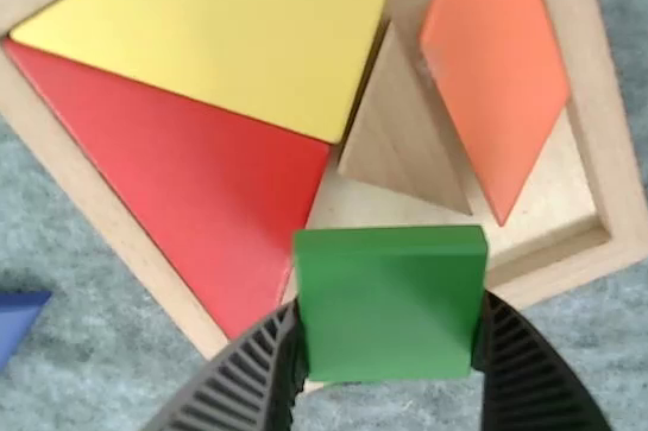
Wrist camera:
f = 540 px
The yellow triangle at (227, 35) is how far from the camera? Around 0.105 metres.
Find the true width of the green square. Around 0.037 metres.
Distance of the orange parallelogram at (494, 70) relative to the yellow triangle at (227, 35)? Around 0.054 metres.
